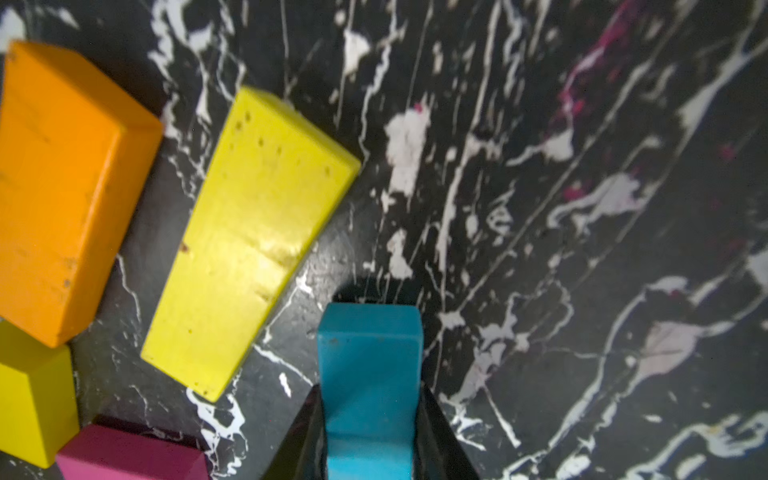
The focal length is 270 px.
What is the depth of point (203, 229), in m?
0.07
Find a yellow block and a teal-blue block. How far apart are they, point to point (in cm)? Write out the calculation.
Yellow block: at (281, 172), depth: about 6.1 cm
Teal-blue block: at (369, 337), depth: about 7.1 cm
Gap across the image: about 4.3 cm
Depth gap = 7.1 - 6.1 = 1.0 cm
Total distance = sqrt(gap across the image^2 + depth gap^2) = sqrt(4.3^2 + 1.0^2) = 4.4 cm
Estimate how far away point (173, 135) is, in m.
0.08
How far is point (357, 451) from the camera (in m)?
0.08
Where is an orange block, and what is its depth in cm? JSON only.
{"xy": [81, 137], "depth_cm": 6.5}
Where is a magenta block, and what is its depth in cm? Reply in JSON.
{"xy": [108, 454], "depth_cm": 12.1}
